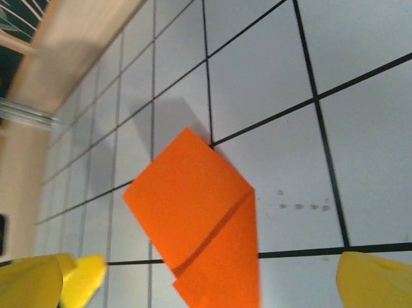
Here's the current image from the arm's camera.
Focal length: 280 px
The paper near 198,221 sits 235 millimeters from the camera.
